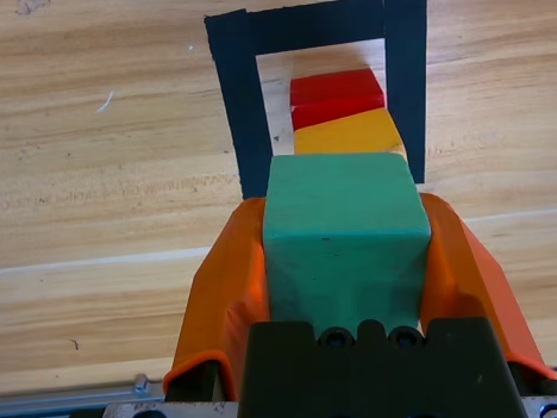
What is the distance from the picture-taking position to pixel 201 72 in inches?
9.00

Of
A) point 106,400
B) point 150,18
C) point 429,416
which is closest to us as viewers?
point 429,416

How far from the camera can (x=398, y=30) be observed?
0.213 meters

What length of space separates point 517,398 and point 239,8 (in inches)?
7.68

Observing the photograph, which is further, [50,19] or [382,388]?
[50,19]

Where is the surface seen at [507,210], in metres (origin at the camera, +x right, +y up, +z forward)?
(0.134, -0.001, 0.265)

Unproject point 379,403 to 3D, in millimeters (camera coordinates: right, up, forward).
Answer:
(14, -28, 67)

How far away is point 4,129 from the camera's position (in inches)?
9.80

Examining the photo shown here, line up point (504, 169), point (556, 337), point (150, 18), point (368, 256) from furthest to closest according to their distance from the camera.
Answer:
point (556, 337) > point (504, 169) > point (150, 18) > point (368, 256)

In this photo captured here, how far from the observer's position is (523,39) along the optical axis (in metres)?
0.213

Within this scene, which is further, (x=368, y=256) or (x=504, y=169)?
(x=504, y=169)

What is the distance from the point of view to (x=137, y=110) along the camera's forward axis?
0.790 ft

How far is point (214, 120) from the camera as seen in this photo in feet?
0.795

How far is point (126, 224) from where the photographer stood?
279 millimetres

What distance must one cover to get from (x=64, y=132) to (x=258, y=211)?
0.165 metres

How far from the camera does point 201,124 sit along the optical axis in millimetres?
243

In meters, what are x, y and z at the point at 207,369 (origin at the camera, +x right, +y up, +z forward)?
(-0.013, -0.029, 0.087)

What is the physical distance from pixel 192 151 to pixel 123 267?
0.094 meters

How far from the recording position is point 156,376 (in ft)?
1.153

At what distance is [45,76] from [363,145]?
164 millimetres

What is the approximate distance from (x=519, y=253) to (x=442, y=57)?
138mm

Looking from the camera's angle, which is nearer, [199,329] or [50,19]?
[199,329]

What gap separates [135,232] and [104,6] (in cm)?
12.7
